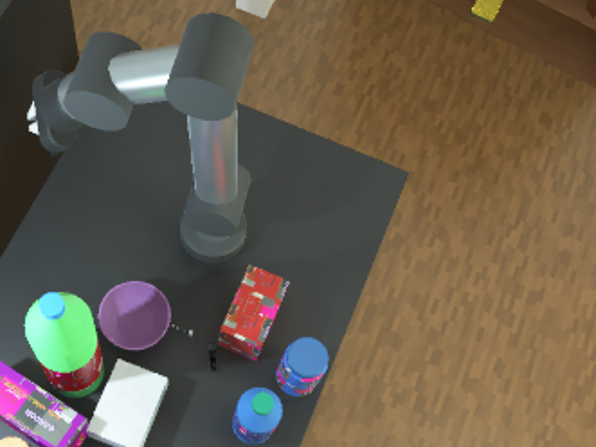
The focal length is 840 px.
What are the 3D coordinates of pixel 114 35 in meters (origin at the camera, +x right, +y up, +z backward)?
(-0.229, 0.234, -1.041)

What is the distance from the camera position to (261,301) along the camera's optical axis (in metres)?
1.290

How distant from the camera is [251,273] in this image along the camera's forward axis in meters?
1.307

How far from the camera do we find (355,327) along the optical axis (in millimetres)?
2095

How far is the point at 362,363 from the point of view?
6.755 feet

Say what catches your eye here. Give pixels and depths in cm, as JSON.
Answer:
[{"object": "box", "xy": [128, 408], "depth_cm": 121.6}]

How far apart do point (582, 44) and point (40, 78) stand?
1857mm

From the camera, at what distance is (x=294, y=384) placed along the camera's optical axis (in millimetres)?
1251

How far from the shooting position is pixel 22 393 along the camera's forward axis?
116.3 cm

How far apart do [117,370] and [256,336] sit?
0.214 metres

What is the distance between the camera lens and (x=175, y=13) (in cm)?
241.1

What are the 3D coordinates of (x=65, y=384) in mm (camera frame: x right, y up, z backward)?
(-335, -233, -1185)

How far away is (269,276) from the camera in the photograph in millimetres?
1309
